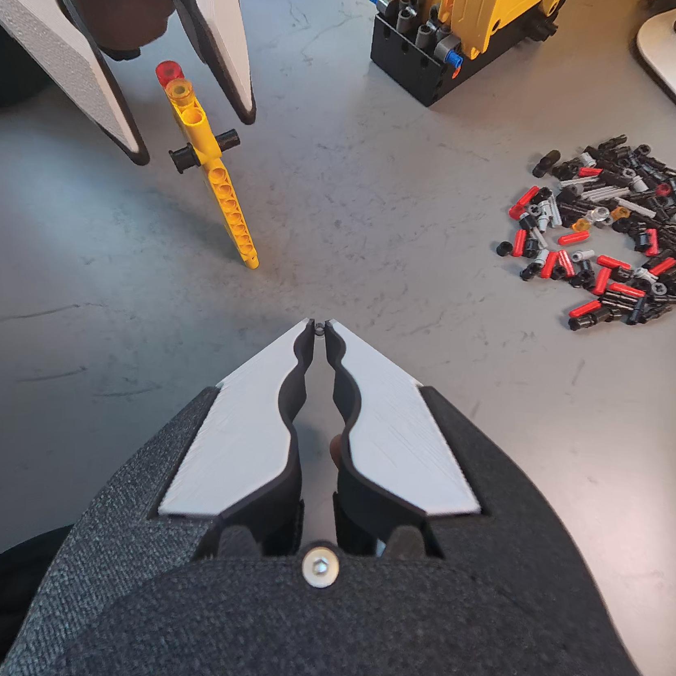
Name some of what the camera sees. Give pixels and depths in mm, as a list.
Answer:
- beam [225, 192]: 127 mm

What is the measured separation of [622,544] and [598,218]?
170 mm

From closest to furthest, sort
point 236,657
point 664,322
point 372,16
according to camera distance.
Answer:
point 236,657, point 664,322, point 372,16

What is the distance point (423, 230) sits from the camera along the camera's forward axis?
198 mm

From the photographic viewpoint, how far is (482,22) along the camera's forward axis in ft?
0.58

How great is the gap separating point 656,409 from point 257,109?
0.936ft

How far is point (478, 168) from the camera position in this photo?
0.694 ft

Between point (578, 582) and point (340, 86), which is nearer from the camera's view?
point (578, 582)

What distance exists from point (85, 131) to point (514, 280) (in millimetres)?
279

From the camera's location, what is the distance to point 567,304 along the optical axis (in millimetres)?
187

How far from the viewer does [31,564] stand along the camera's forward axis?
12.2 centimetres

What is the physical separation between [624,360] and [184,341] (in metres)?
0.23

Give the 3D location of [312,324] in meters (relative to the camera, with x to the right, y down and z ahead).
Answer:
(-0.011, -0.005, 0.134)

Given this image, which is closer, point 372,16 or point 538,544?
point 538,544

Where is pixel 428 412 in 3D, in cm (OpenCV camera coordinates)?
(2.3, 2.0, 8.7)

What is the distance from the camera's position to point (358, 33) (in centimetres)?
24.2

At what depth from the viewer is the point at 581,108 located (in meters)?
0.23

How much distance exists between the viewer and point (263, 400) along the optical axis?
0.09 m
